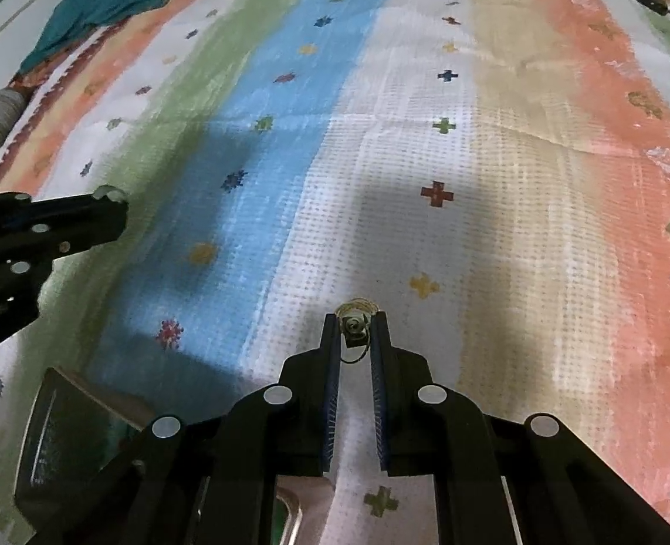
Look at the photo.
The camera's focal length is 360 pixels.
**Question:** Tell me the distance between the spot at (x=248, y=346) and the spot at (x=596, y=100). In m, please.
**Answer:** Around 0.317 meters.

**Question:** If I'm looking through this camera, how far away is the spot at (x=241, y=528)? In m, please.
**Answer:** Roughly 0.047 meters.

**Question:** How far away does the spot at (x=596, y=100) sit from the point where this was shot? In m, please.
**Answer:** It's roughly 0.213 meters from the lens.

**Question:** How far is the spot at (x=189, y=391) from where the picture was taken? In m, please.
**Answer:** 0.186 meters.

**Question:** From the camera, how far is the spot at (x=111, y=387)? In m, please.
**Answer:** Depth: 0.192 meters.

**Question:** Estimate the distance between the camera and the spot at (x=180, y=359). In m, please.
**Answer:** Close to 0.195 meters.

**Question:** I'd like the distance from the camera to the spot at (x=248, y=346). In m, please.
**Answer:** I'd say 0.191 meters.

**Question:** How much distance separates the camera from the spot at (x=286, y=246)? In m, please.
**Answer:** The spot at (x=286, y=246) sits about 0.212 meters away.

